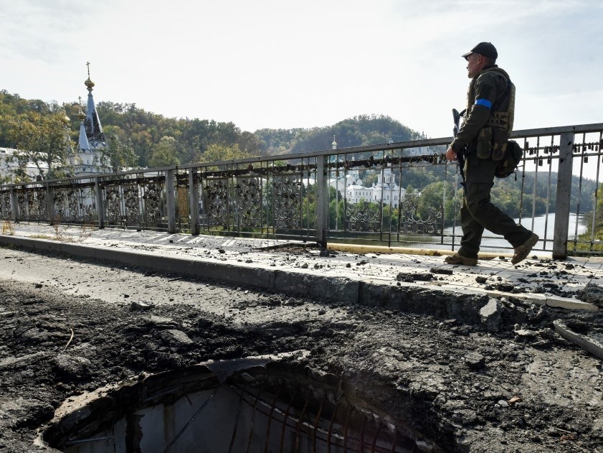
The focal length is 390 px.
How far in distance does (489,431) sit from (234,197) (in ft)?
22.2

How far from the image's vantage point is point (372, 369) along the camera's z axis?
2.29 m

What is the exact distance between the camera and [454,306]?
9.58 ft

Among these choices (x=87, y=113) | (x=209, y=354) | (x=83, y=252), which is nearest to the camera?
(x=209, y=354)

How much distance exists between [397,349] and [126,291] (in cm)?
318

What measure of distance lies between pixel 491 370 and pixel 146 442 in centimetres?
229

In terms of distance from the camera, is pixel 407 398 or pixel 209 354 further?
pixel 209 354

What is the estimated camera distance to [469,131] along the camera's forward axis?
3.69 metres

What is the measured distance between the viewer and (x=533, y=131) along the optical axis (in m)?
4.41

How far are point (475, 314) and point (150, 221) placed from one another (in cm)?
905

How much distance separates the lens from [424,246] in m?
6.09

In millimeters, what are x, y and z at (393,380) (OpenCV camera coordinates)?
(526, 877, 2170)

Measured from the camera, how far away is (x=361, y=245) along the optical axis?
6346 mm

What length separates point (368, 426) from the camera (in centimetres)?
228

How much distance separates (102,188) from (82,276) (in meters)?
7.32

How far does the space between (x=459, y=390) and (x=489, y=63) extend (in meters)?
3.40

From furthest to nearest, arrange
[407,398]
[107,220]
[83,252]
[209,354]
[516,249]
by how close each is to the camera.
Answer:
[107,220], [83,252], [516,249], [209,354], [407,398]

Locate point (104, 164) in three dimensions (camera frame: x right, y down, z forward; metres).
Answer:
(-28.98, -9.15, 60.93)

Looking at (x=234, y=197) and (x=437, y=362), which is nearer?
(x=437, y=362)

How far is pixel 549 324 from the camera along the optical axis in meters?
2.52

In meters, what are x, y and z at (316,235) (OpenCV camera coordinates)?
(0.26, 0.15, 6.29)

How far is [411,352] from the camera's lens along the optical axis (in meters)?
2.42

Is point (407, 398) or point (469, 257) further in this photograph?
point (469, 257)
